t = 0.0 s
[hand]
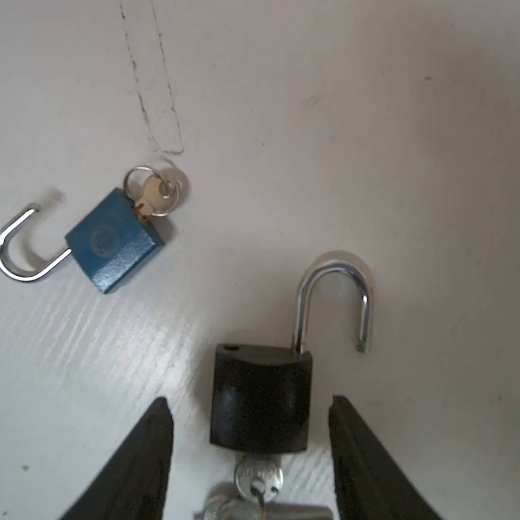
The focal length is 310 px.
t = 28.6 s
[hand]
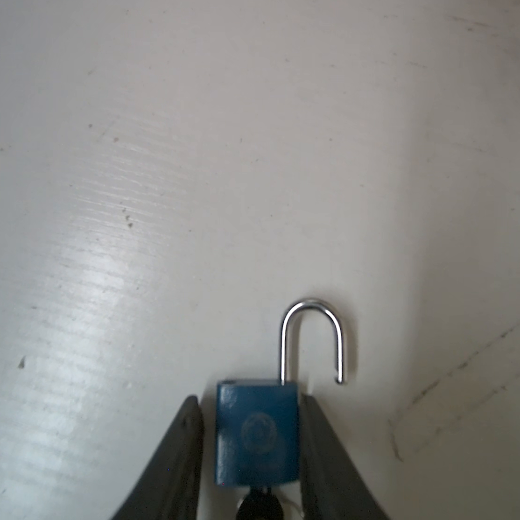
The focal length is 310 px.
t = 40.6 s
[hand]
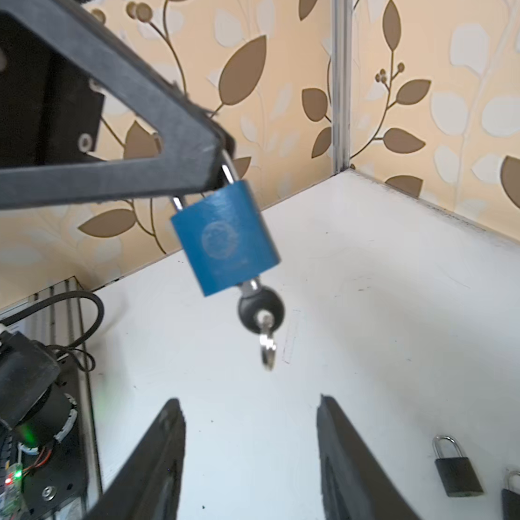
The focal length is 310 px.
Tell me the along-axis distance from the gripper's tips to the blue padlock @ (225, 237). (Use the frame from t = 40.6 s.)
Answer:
approx. 1.5cm
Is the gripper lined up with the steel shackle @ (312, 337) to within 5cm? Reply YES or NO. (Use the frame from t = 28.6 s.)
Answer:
YES
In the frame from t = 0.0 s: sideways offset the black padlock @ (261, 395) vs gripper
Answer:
0.4cm right
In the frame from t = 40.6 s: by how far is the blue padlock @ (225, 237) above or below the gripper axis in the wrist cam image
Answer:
4.8cm up
